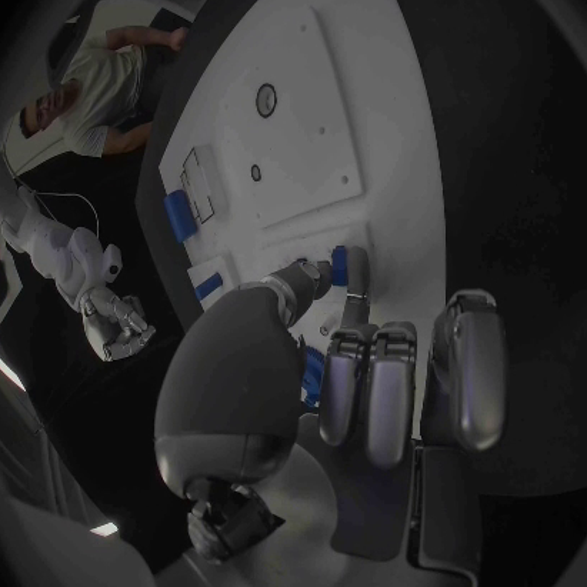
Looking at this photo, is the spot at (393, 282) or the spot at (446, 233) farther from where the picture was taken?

the spot at (393, 282)

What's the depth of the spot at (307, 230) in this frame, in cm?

15.9 centimeters

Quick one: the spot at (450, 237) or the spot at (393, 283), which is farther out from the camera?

the spot at (393, 283)

